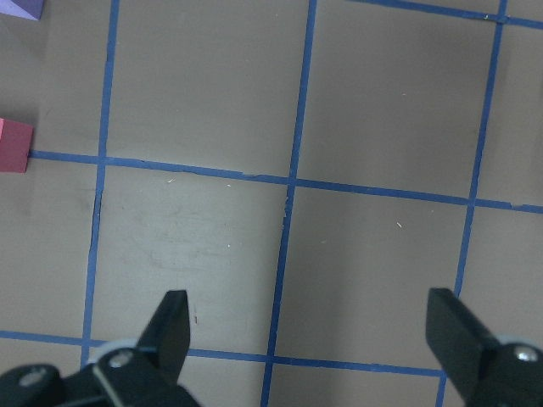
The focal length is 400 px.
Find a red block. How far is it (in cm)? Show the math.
Pixel: (15, 135)
Edges: (16, 122), (16, 172)
Size in pixels = 172 − 122 = 50 px
Actual size ≈ 6.0 cm
Depth = focal length × actual size / size in pixels = 400 × 6.0 / 50 = 48.0 cm
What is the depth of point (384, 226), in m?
0.520
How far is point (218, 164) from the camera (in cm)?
50.3
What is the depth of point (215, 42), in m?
0.490
